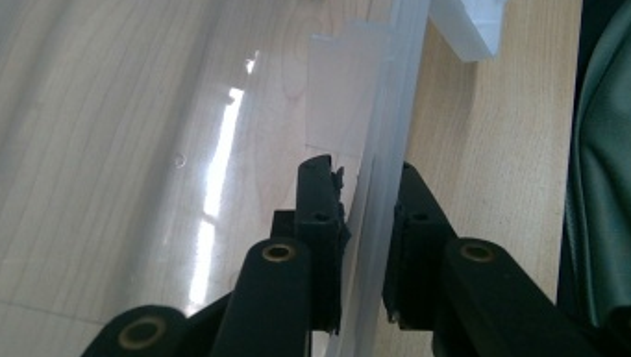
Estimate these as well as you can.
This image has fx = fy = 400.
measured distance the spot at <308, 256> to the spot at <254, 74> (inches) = 5.2
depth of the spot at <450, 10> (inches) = 3.9
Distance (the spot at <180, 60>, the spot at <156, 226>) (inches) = 3.1
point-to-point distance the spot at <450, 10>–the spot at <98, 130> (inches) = 6.1
